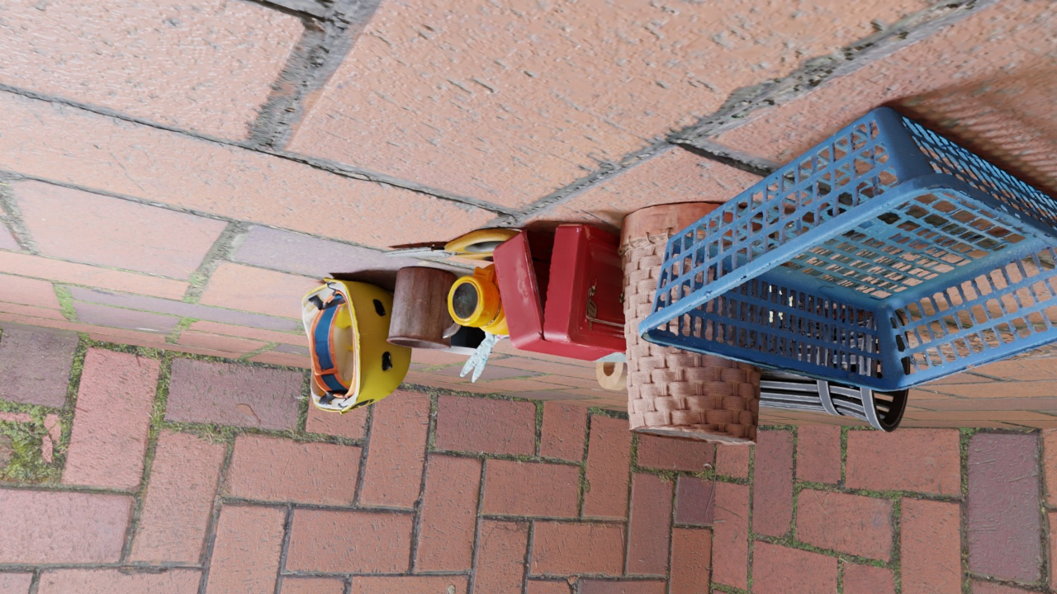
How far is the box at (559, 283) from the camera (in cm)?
82.9
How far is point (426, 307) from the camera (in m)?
1.02
